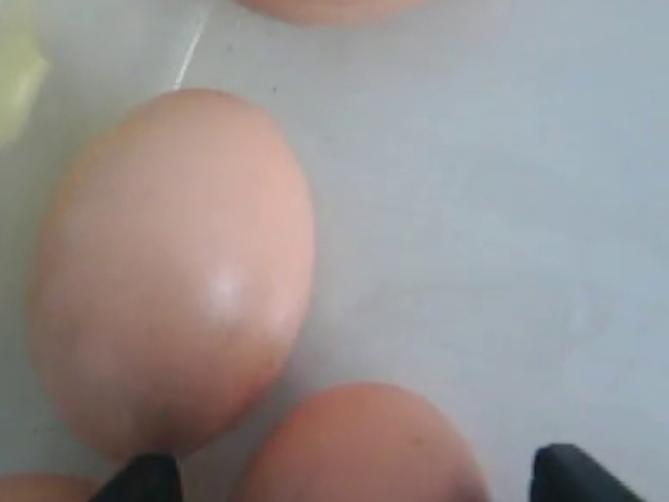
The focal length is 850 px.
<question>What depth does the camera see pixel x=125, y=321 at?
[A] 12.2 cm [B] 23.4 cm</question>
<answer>[A]</answer>
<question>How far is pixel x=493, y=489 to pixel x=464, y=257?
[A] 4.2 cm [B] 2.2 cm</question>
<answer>[A]</answer>
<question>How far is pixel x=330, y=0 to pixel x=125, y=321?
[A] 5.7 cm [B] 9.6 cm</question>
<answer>[A]</answer>
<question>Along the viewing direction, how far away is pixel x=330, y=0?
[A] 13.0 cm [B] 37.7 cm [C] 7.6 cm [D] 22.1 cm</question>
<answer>[A]</answer>
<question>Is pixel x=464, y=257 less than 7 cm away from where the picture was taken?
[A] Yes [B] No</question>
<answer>[B]</answer>
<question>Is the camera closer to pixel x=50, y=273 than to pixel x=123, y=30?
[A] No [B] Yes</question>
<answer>[B]</answer>
